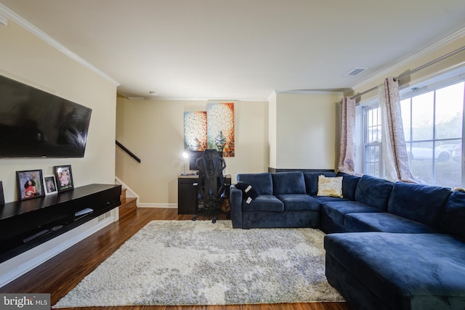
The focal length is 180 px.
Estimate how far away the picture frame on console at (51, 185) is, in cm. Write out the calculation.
Endpoints: (48, 175), (52, 194)
Physical size ~ 22.1 cm
Apparent size = sqrt((52 - 48)**2 + (194 - 175)**2) = 19 px
Distance from the camera = focal length * physical size / apparent size = 180 * 22.1 / 19 = 209.4 cm
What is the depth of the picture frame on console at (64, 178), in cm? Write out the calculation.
Endpoints: (62, 165), (65, 191)
Physical size ~ 33.0 cm
Apparent size = sqrt((65 - 62)**2 + (191 - 165)**2) = 26 px
Distance from the camera = focal length * physical size / apparent size = 180 * 33.0 / 26 = 228.5 cm
